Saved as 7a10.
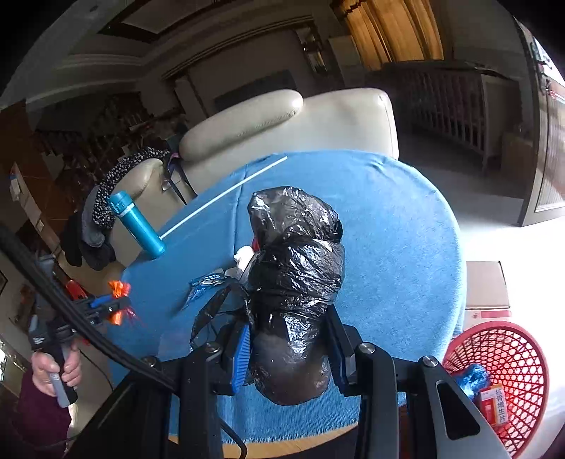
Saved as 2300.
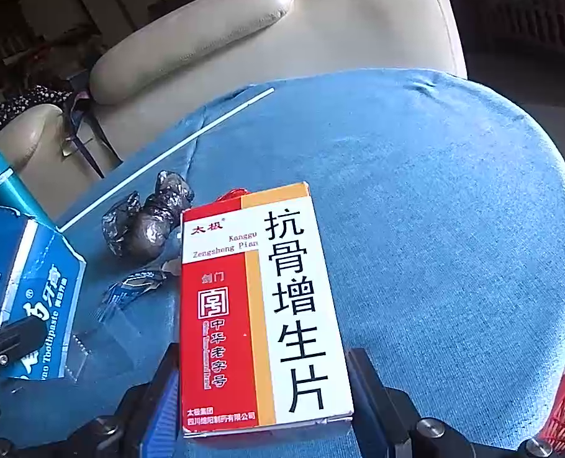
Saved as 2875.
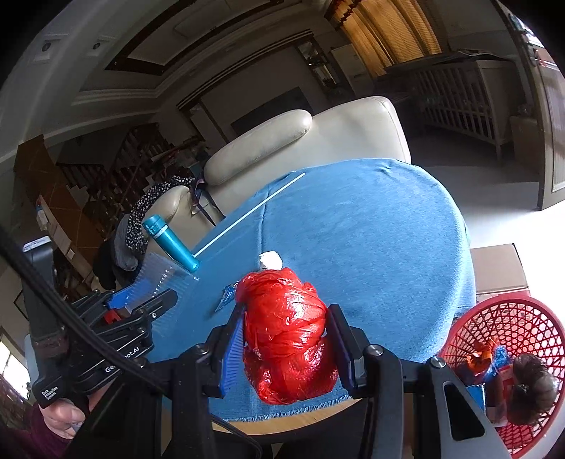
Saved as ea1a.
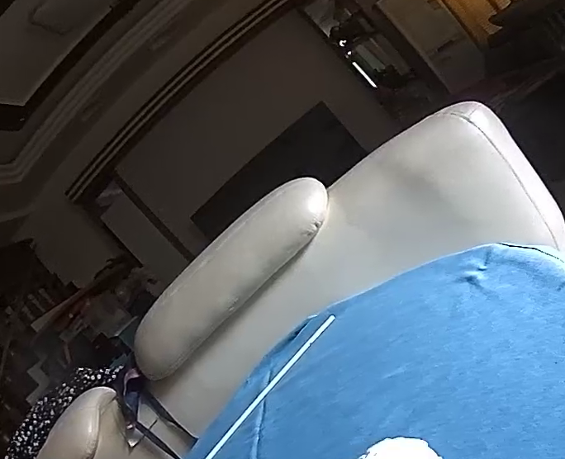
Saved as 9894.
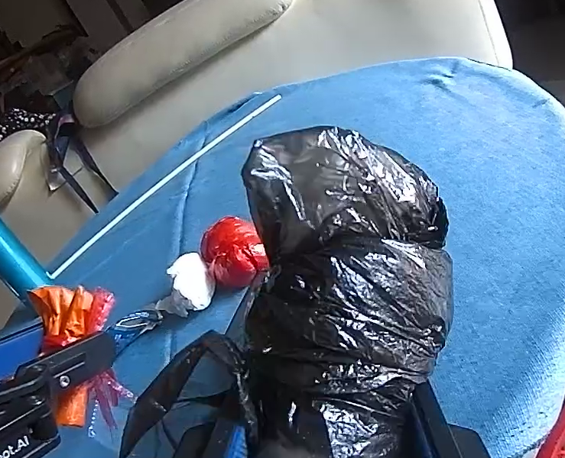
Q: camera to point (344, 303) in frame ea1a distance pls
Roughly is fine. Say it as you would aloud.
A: Ninety-four centimetres.
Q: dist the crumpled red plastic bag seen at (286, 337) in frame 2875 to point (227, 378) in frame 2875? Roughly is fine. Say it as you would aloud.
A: Four centimetres.
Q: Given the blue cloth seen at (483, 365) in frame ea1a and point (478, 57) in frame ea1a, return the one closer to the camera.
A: The blue cloth seen at (483, 365) in frame ea1a.
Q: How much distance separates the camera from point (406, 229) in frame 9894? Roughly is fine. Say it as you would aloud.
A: Eleven centimetres.
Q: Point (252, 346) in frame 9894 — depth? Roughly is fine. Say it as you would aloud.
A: Ten centimetres.
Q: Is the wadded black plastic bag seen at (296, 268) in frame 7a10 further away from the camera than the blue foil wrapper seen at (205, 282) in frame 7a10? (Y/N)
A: N.
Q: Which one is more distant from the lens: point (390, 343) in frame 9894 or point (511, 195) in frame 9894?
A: Point (511, 195) in frame 9894.
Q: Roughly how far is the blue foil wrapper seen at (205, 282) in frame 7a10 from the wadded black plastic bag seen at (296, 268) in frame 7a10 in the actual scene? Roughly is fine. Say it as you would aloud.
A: Thirty centimetres.
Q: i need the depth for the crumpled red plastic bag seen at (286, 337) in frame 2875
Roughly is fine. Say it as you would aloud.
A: Nine centimetres.
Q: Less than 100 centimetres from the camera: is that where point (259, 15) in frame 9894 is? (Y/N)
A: Y.
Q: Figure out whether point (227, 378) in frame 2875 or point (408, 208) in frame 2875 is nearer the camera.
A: Point (227, 378) in frame 2875.
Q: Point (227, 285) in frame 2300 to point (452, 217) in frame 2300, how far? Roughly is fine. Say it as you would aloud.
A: Twenty-three centimetres.
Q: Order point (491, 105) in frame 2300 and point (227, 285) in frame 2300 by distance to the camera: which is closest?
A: Point (227, 285) in frame 2300.
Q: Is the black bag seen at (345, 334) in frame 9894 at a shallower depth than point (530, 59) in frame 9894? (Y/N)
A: Y.
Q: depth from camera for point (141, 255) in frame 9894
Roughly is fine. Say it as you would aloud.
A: Sixty centimetres.
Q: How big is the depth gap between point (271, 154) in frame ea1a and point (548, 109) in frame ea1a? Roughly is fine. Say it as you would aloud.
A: Two hundred seventeen centimetres.
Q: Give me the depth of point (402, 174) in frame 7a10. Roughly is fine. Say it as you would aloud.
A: Forty-two centimetres.
